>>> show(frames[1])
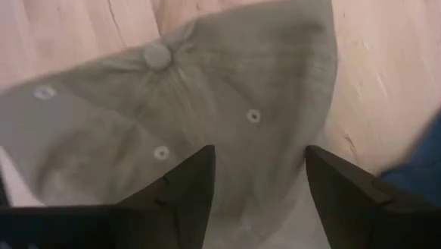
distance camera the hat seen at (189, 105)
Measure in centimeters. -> 15.7cm
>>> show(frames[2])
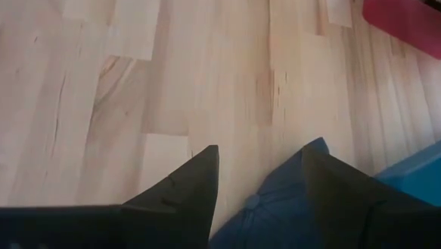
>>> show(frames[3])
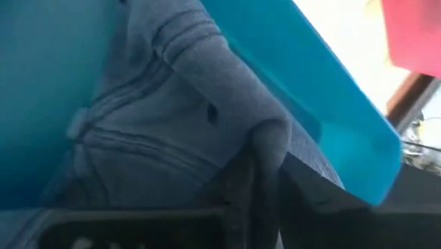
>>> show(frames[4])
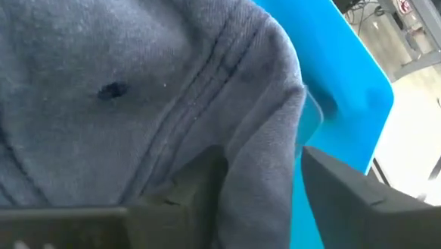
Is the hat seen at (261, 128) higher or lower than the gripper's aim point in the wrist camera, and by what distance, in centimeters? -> up by 1.6cm
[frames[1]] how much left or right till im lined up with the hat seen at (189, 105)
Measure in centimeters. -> left by 4.3cm
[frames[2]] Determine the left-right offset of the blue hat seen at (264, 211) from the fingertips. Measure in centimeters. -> right by 1.3cm
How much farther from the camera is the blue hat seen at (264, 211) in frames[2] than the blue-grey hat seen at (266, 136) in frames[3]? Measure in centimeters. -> 14.2cm
